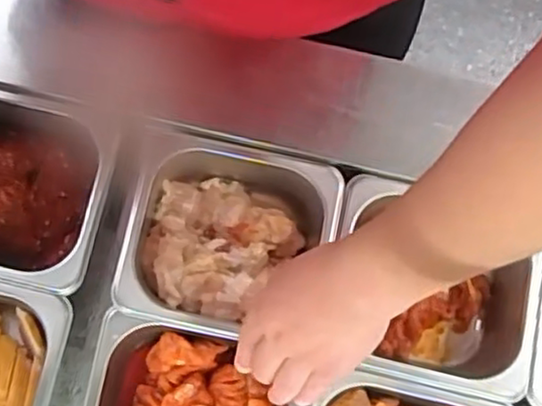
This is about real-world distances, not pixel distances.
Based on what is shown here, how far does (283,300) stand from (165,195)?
17.3cm

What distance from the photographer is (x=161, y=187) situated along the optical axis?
620 millimetres

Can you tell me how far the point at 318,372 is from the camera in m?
0.506

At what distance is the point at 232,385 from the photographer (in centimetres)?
59.3

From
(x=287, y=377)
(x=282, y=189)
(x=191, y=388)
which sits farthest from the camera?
(x=282, y=189)

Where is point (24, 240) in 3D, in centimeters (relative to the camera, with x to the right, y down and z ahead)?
(-21.8, 3.4, 59.4)

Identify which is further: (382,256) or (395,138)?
(395,138)

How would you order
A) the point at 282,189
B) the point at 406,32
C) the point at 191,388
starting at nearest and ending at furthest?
the point at 191,388
the point at 282,189
the point at 406,32

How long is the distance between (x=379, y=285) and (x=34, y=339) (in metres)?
0.318

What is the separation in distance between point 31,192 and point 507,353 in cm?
44.6

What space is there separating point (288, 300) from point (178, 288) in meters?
0.144

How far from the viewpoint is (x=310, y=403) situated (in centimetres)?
55.5

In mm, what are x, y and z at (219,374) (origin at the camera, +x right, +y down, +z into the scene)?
(-44, 147, 594)

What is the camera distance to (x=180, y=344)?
58.5 centimetres

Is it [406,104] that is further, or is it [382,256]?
[406,104]

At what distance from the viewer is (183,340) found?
586mm

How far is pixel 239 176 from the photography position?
0.646m

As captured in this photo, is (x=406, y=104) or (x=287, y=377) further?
(x=406, y=104)

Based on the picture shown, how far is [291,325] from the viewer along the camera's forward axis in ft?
1.623

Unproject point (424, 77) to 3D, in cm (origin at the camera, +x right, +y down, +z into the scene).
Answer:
(13.7, -11.3, 64.2)

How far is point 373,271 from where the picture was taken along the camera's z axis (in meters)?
0.442

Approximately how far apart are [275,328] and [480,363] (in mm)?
231

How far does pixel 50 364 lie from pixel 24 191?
6.07 inches
